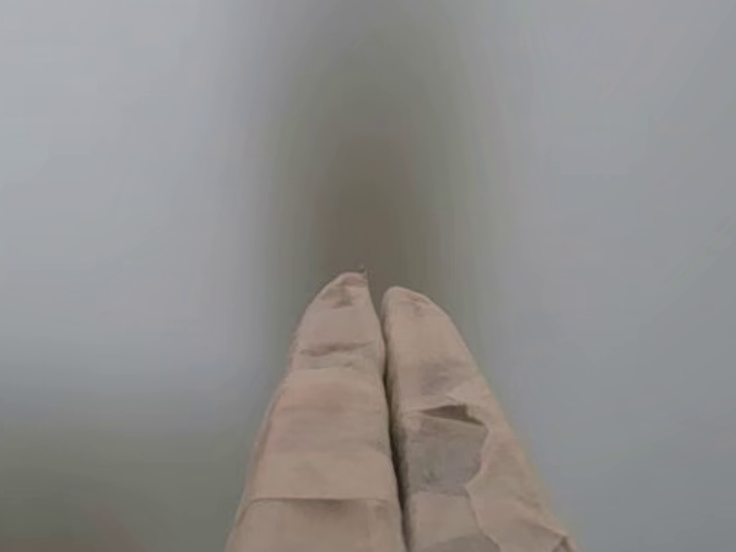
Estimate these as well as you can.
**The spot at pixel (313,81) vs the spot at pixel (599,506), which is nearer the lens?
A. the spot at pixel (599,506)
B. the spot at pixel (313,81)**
B. the spot at pixel (313,81)

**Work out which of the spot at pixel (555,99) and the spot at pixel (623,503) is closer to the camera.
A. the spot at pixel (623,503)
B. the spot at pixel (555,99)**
B. the spot at pixel (555,99)

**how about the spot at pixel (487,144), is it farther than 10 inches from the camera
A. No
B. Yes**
B. Yes

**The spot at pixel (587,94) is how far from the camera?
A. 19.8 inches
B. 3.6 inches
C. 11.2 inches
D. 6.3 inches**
A. 19.8 inches

